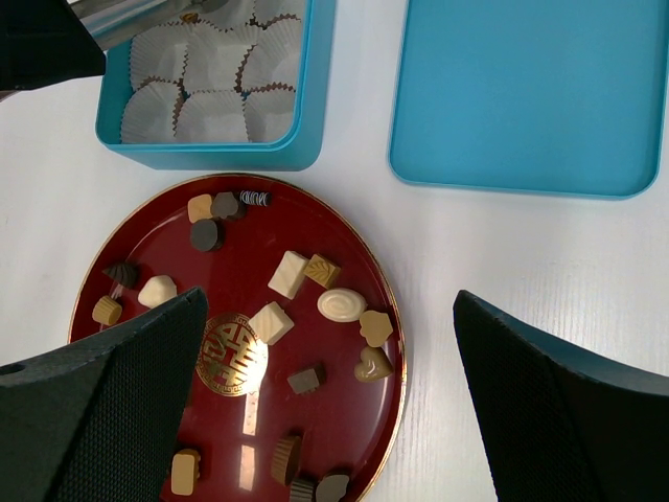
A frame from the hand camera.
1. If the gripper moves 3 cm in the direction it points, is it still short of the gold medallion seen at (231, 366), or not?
yes
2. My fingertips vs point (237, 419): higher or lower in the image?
higher
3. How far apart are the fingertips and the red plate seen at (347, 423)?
20.0 cm
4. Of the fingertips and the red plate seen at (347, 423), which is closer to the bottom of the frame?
the red plate seen at (347, 423)
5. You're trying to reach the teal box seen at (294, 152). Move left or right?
left
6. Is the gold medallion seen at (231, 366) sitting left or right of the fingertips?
left
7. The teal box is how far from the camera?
31.8 cm
